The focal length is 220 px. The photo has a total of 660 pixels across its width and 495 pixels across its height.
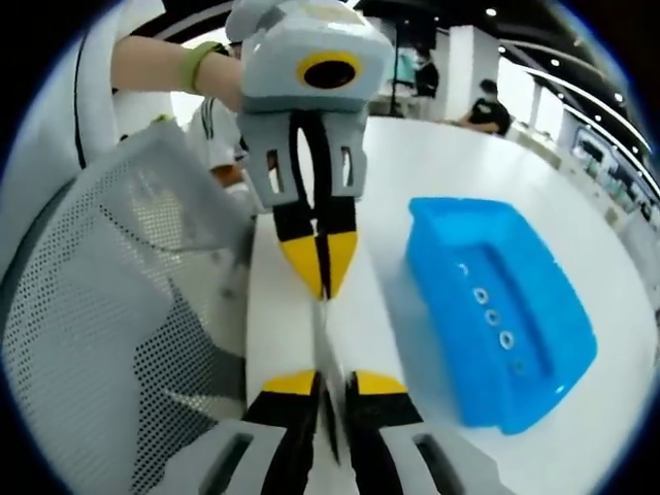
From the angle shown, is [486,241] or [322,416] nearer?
[322,416]

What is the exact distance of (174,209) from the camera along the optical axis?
15.6cm

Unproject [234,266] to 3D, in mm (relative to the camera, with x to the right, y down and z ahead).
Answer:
(-97, 2, 202)

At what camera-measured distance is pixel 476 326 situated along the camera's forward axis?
0.09 meters

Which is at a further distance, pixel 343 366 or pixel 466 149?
pixel 466 149

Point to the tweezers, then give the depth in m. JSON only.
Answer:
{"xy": [324, 328], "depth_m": 0.145}

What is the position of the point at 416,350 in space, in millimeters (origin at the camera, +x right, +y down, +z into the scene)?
(56, 58, 132)

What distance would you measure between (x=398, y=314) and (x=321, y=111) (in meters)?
0.15

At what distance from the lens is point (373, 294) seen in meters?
0.16

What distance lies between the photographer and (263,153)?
112 millimetres

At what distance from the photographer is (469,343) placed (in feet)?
0.31

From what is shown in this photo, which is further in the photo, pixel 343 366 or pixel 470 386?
pixel 343 366

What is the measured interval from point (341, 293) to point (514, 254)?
17.1 cm

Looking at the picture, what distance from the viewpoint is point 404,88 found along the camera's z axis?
1424 mm

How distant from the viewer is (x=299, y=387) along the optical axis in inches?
3.29

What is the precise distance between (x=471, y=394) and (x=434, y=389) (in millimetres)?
28

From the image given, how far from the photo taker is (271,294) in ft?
0.54

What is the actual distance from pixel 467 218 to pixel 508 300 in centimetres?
8.4
